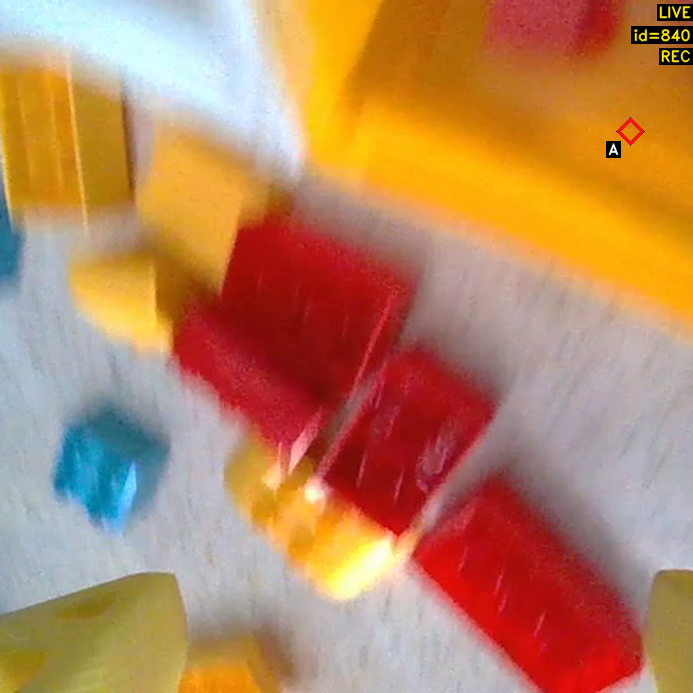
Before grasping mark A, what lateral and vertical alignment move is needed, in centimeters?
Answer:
5.1 cm right, 4.7 cm up
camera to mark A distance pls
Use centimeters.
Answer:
about 16.0 cm
